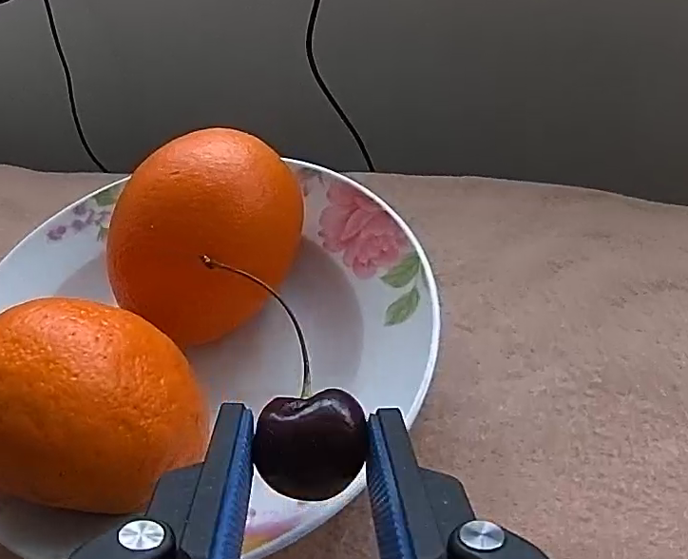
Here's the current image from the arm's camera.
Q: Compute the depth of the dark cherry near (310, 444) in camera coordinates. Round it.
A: about 11 centimeters
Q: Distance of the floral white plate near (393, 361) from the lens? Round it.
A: about 18 centimeters
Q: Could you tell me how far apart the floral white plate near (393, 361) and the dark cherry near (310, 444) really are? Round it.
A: about 7 centimeters
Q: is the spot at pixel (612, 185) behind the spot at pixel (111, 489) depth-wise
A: yes
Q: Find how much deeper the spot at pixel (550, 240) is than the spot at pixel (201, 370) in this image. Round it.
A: about 3 centimeters
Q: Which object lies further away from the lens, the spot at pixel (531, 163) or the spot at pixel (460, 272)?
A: the spot at pixel (531, 163)
